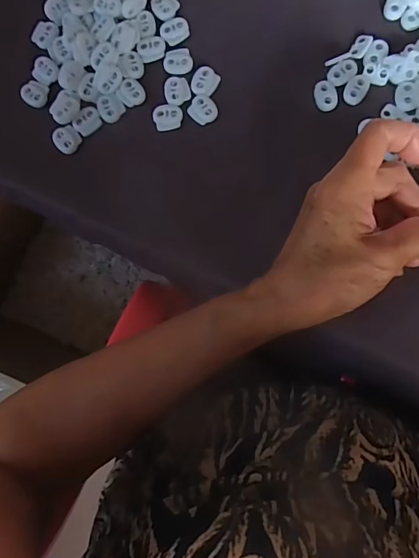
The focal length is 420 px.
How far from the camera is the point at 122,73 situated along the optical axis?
325mm

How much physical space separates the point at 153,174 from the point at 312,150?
0.121 meters

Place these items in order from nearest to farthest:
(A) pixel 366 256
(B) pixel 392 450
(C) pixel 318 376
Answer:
(A) pixel 366 256 → (B) pixel 392 450 → (C) pixel 318 376

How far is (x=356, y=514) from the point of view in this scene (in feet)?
0.800

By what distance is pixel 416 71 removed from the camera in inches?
11.76

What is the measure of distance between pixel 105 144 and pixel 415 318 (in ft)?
0.858

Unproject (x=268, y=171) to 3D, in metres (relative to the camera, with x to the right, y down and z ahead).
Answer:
(0.044, -0.080, 0.313)

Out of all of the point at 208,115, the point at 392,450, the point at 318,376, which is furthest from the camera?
the point at 318,376

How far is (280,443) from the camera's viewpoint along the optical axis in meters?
0.286

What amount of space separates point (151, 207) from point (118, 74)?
10.5 centimetres

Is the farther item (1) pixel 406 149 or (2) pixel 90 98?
(2) pixel 90 98

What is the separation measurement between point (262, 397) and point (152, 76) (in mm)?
266

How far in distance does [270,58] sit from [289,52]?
15 millimetres

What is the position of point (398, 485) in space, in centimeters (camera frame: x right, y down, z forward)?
(11.7, 12.7, 26.0)

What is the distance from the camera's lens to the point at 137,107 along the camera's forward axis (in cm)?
32.5

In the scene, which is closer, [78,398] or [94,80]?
[78,398]

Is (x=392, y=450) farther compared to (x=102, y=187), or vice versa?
(x=102, y=187)

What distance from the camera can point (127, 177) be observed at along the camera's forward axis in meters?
0.329

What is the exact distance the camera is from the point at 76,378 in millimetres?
259

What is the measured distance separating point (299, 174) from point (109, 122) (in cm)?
15.1

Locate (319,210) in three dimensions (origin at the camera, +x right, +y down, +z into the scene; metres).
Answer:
(0.063, -0.039, 0.240)

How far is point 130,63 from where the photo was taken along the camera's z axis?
32.6 centimetres

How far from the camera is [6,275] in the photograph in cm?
82.1
